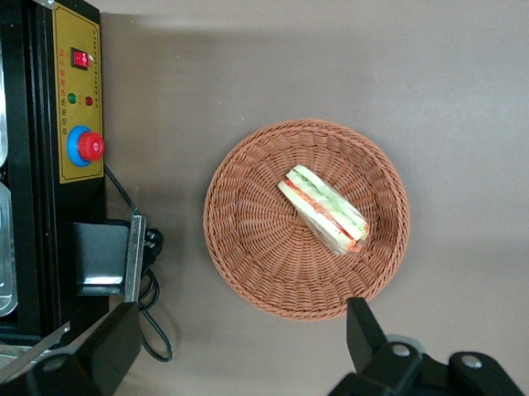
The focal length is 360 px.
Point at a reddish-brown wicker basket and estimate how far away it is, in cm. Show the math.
Location: (267, 254)
Endpoints: (204, 219), (408, 219)
Span in the image = 408 - 204 = 204 px
Actual span ≈ 29.1 cm
Depth = focal length × actual span / span in the image = 360 × 29.1 / 204 = 51.4 cm
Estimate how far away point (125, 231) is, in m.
0.51
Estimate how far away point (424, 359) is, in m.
0.11
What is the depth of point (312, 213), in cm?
46.5
